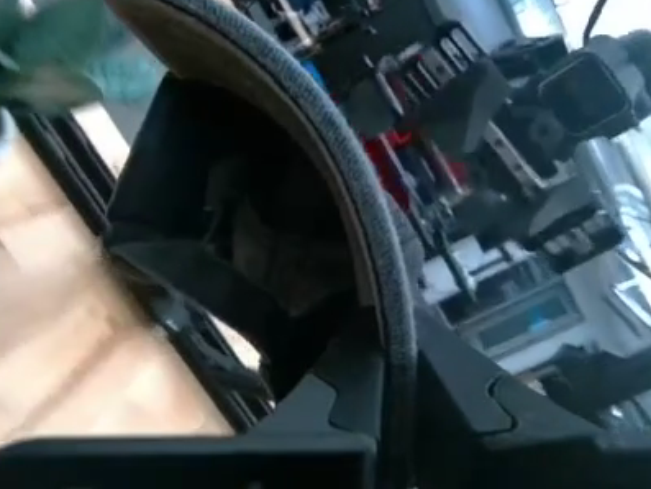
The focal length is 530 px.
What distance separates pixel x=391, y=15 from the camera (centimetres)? Roughly 463.2 cm.
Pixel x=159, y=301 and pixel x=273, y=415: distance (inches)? Straight line: 22.9 in.
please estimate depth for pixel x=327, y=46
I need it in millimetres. I'd estimate 4523 mm.
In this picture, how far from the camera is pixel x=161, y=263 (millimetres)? 133 mm, roughly.
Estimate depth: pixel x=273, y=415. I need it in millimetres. 65 mm.
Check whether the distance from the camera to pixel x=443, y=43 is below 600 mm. Yes
